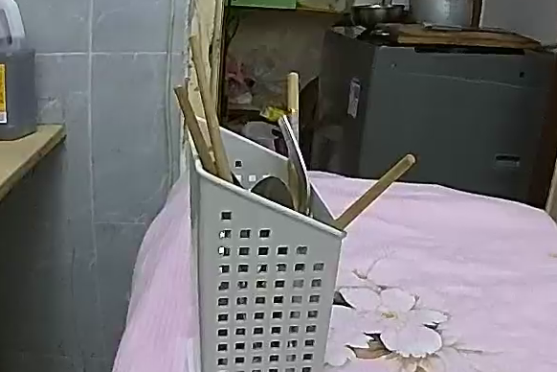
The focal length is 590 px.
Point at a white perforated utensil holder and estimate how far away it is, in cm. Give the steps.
Position in the image: (264, 263)
Opposite edges: (198, 285), (336, 278)
Size in pixels = √((336 - 198)² + (285 - 278)²) = 138 px
True size ≈ 7.1 cm
Depth = focal length × true size / size in pixels = 590 × 7.1 / 138 = 30.4 cm
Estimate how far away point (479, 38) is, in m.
1.309
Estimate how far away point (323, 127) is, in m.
1.688
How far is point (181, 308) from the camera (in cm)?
45.4
